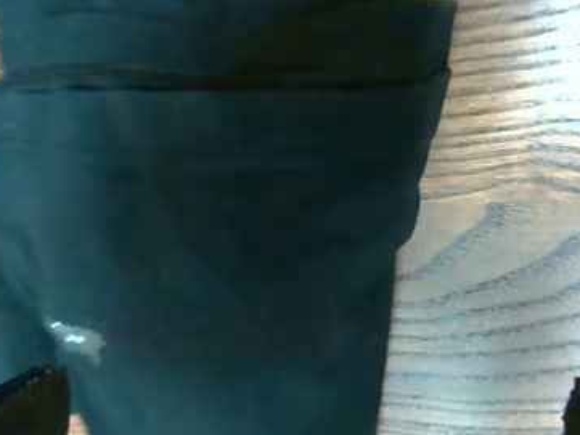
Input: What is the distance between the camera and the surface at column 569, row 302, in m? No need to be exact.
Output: 0.14 m.
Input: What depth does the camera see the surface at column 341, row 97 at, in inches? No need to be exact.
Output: 6 in.
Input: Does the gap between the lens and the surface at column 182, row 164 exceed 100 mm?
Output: Yes.
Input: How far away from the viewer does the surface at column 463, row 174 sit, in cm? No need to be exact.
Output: 14 cm.
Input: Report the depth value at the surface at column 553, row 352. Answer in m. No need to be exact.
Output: 0.15 m.
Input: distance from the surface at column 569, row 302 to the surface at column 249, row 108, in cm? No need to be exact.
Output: 11 cm.
